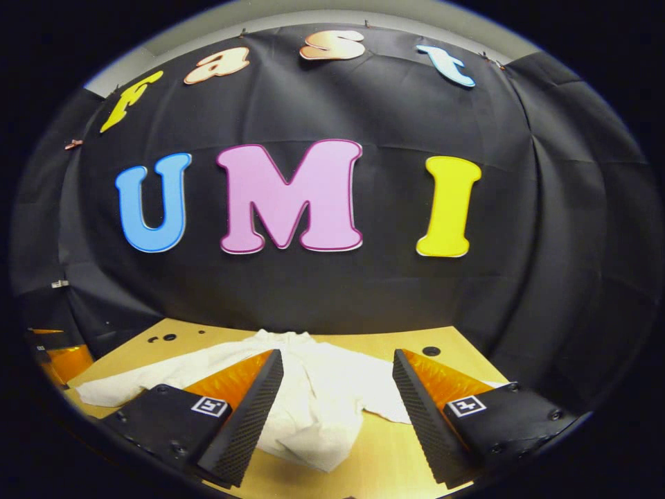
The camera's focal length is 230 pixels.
<question>So is pixel x=182, y=348 further from the camera than 200 mm, would you say? Reply YES or NO.</question>
<answer>YES</answer>
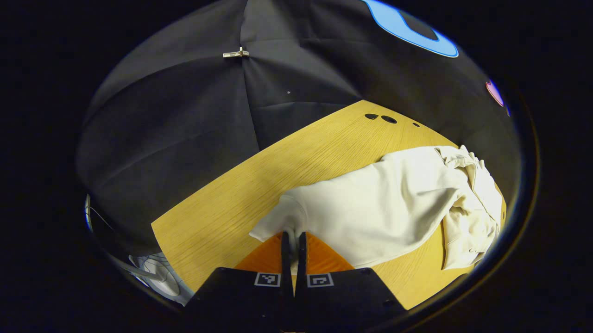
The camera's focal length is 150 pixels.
<question>So is pixel x=341, y=92 further from the camera than 900 mm, would you say? Reply YES or NO.</question>
<answer>NO</answer>
